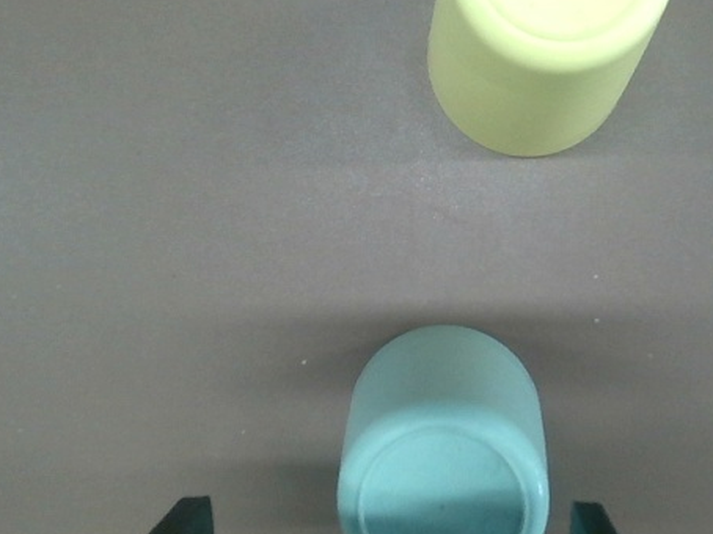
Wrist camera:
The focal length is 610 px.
### To set a cup down as far from the yellow cup at column 550, row 7 as possible, which side of the image should it go on, left or right?
left

### Suppose the yellow cup at column 550, row 7 gets packed so it sits right over the pale green plastic cup at column 442, row 473. In the photo, does the yellow cup at column 550, row 7 move left or right?
left

### Scanning the photo from top to bottom, which of the yellow cup at column 550, row 7 or the pale green plastic cup at column 442, row 473 would you reach first?
the yellow cup

